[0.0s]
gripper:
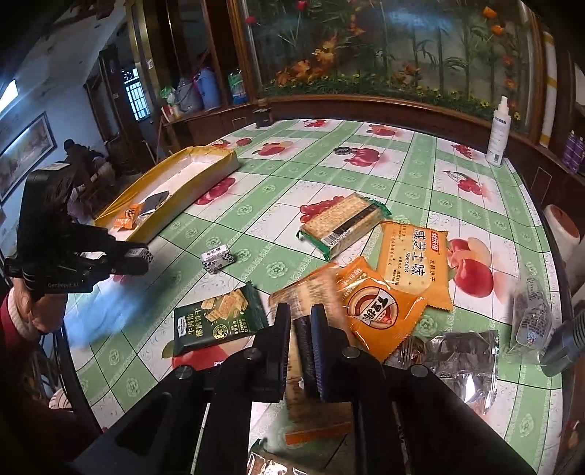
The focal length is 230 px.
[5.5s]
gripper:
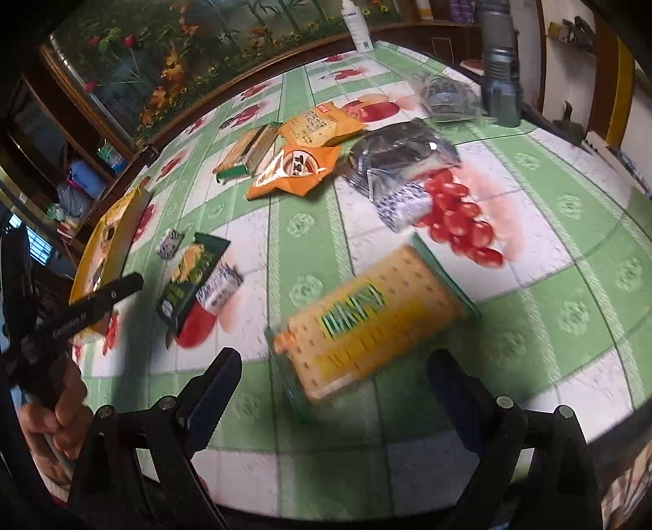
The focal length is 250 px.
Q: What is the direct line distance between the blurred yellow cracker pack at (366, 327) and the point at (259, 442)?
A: 0.094 meters
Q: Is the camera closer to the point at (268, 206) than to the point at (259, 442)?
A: No
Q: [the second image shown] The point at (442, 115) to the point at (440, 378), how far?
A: 0.207 meters
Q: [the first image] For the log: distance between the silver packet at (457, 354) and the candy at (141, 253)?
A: 0.294 meters
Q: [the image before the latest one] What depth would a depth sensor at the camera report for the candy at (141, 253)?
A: 0.191 meters
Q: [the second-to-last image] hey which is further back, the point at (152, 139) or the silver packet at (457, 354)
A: The point at (152, 139)
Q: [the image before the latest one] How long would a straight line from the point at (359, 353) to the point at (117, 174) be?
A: 4.822 meters
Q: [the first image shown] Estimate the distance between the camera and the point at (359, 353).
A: 0.077 meters
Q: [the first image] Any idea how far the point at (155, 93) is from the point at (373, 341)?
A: 2.519 meters
